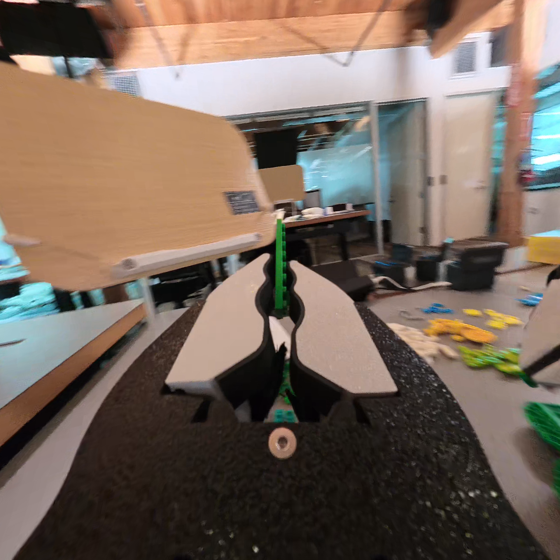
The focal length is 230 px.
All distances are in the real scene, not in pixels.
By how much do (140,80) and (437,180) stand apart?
15.604 ft

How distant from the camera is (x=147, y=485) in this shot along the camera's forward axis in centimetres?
4.3

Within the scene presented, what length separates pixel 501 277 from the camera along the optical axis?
1.645 feet

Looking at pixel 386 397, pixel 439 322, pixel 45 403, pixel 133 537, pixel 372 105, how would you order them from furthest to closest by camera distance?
1. pixel 372 105
2. pixel 439 322
3. pixel 45 403
4. pixel 386 397
5. pixel 133 537

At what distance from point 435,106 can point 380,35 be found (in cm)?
133.2

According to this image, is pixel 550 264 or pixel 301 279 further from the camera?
pixel 550 264

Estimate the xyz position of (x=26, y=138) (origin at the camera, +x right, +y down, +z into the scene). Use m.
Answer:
(-0.245, -0.137, 0.228)

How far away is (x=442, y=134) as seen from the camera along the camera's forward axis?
3887mm

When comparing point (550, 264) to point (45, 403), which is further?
point (550, 264)

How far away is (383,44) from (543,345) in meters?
4.911

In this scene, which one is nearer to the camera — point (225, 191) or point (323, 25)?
point (225, 191)

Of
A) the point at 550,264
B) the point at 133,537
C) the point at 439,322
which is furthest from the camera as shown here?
the point at 550,264

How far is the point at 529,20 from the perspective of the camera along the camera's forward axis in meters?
2.442

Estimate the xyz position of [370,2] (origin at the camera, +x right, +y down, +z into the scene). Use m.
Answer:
(1.191, -3.647, 3.091)

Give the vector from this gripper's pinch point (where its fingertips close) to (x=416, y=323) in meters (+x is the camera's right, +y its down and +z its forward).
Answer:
(0.215, 0.079, 0.226)

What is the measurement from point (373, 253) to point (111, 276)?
448.7cm

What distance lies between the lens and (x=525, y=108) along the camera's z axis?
8.662 feet

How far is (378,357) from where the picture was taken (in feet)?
0.238

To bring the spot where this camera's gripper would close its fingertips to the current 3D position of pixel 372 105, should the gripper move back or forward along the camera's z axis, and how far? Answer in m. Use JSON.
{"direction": "forward", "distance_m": 3.450}

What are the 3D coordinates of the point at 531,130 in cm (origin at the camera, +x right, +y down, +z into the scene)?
(290.0, -172.1, 270.5)

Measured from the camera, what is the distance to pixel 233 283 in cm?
10.4

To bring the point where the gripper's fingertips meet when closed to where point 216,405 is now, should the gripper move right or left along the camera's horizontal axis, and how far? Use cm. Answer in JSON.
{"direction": "left", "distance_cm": 1.6}

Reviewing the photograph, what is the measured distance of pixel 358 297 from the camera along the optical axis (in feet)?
1.579

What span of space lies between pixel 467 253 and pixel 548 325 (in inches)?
14.42

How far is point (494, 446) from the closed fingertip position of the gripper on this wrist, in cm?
21.5

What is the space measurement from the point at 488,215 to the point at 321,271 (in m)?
5.527

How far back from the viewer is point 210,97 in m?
3.274
